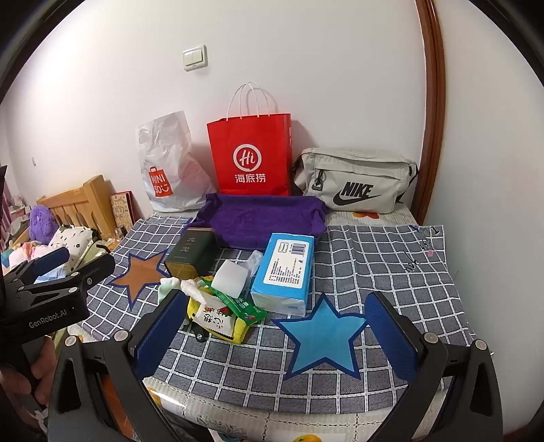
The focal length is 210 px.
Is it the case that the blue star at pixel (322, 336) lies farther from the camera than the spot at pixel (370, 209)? No.
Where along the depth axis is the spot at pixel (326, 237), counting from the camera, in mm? 510 millimeters.
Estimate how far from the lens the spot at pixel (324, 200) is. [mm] 599 millimeters.
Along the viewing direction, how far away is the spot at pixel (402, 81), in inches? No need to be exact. 18 inches.
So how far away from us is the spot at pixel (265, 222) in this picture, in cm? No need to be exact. 58 centimeters.
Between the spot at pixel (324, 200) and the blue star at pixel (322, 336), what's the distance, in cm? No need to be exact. 40 centimeters.
